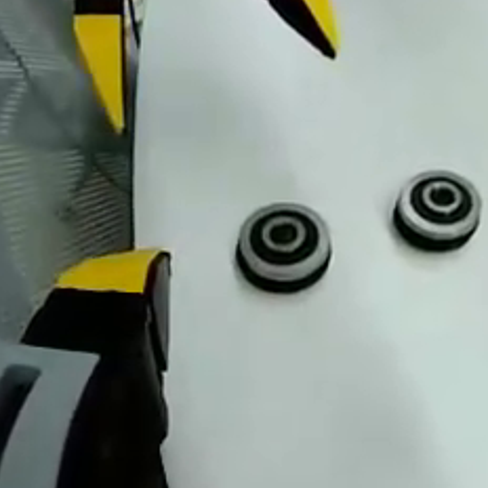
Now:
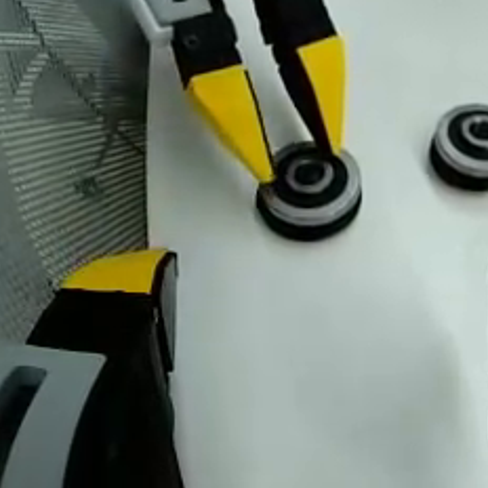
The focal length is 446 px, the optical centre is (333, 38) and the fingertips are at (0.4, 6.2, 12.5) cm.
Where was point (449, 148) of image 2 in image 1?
[411, 213]
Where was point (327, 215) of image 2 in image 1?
[299, 271]
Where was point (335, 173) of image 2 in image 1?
[307, 234]
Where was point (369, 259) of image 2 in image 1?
[338, 311]
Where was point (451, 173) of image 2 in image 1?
[413, 236]
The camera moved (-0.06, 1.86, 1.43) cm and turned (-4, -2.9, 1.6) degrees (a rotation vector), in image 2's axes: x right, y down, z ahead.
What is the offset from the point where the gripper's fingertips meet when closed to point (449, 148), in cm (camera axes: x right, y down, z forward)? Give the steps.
In image 1: (411, 213)
Lens distortion: too large to triangulate
Estimated depth ≈ 18.3 cm
Right of the camera ≈ 5.0 cm
Down from the camera ≈ 4.7 cm
From the fingertips = (right, down, depth) - fingertips = (5.0, 4.7, 18.3) - (0.4, 6.2, 12.5) = (4.6, -1.5, 5.8) cm
Between the fingers? no
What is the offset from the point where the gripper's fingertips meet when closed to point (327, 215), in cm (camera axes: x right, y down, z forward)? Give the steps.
In image 1: (299, 271)
Lens distortion: too large to triangulate
Estimated depth ≈ 15.9 cm
Right of the camera ≈ -0.2 cm
Down from the camera ≈ 6.7 cm
From the fingertips = (right, down, depth) - fingertips = (-0.2, 6.7, 15.9) - (0.4, 6.2, 12.5) = (-0.6, 0.5, 3.4) cm
Between the fingers? no
